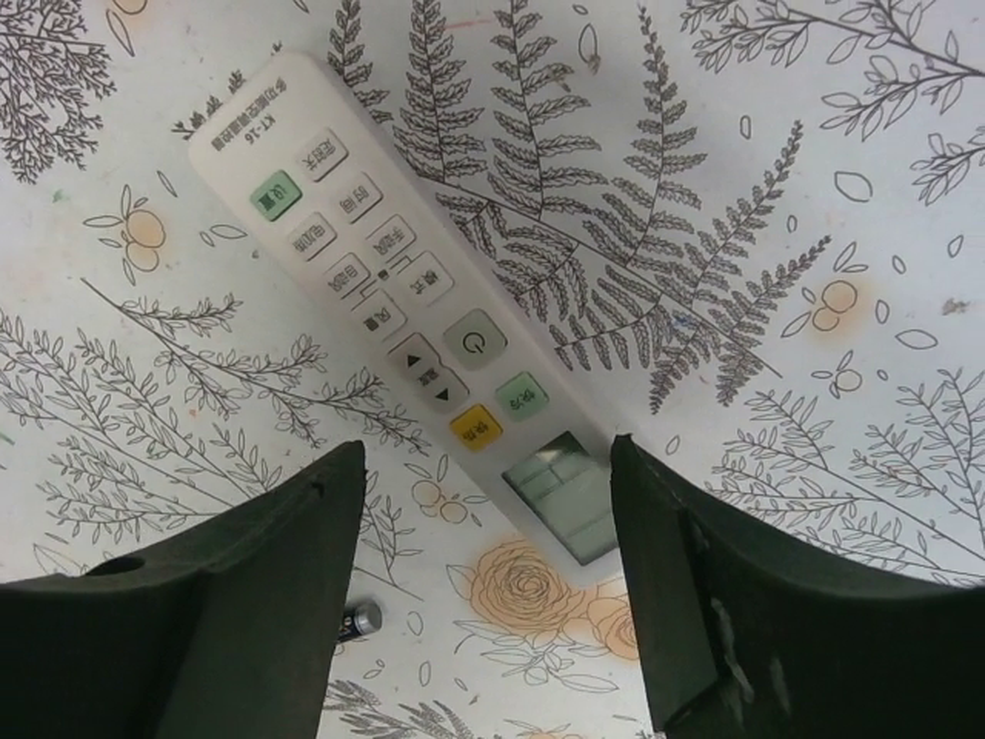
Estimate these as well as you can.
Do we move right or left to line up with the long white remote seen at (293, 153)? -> Going by the photo, left.
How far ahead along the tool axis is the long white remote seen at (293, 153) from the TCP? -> 3.6 cm.
